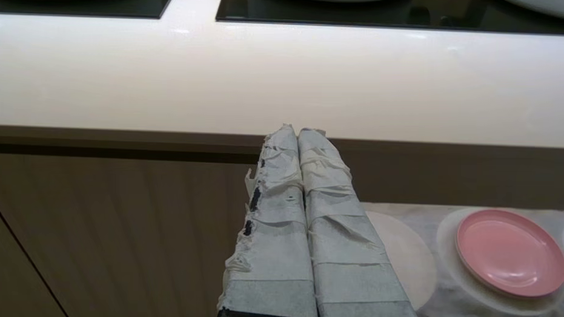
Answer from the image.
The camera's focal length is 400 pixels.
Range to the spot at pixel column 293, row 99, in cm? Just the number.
43.6
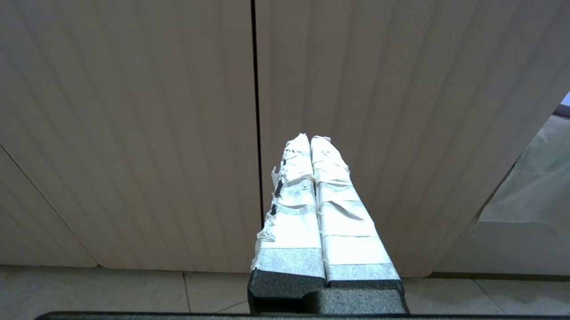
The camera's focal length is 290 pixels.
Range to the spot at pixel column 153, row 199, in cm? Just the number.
51.5
